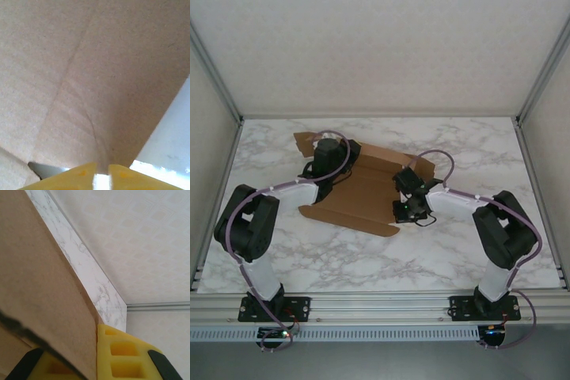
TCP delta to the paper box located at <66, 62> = 19 mm to the left; 45 mm up; 28 mm forward
